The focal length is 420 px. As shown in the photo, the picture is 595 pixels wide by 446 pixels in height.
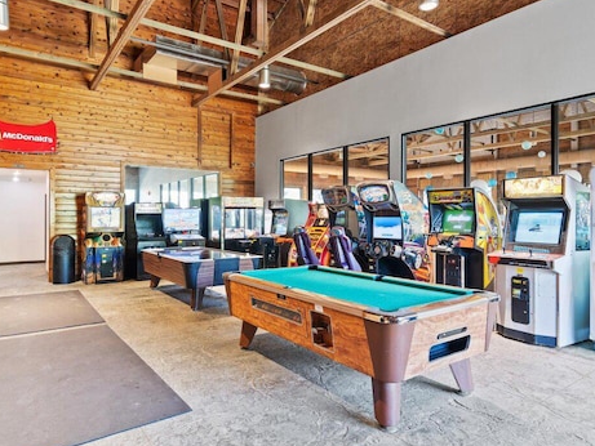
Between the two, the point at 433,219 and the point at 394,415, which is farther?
the point at 433,219

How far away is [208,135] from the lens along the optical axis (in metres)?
10.1

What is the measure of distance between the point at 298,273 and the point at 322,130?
16.8ft

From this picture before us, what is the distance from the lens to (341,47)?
8.41 m

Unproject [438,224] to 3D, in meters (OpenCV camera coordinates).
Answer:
(1.89, 0.03, 5.69)

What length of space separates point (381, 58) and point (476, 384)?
20.4 feet

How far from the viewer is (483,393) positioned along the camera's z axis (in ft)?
9.92

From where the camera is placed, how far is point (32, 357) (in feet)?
12.2

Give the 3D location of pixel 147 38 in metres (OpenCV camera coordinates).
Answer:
(-3.30, -4.08, 9.06)

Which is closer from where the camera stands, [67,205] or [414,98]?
[414,98]

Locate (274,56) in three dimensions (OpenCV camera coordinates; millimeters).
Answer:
(-383, -2706, 6725)

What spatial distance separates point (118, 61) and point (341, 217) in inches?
233

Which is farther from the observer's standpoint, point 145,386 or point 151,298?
point 151,298

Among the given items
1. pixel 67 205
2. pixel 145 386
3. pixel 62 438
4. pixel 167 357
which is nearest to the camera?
pixel 62 438

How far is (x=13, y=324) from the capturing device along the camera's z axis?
485 centimetres

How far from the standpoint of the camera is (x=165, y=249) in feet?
23.7

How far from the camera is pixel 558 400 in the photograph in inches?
116

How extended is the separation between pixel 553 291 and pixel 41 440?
14.7 ft

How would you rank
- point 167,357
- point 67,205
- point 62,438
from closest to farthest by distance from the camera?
point 62,438 < point 167,357 < point 67,205

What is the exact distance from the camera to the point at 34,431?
2.43m

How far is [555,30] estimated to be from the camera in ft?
17.0

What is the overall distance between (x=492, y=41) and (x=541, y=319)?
3799 millimetres

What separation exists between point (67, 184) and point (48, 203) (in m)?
0.51
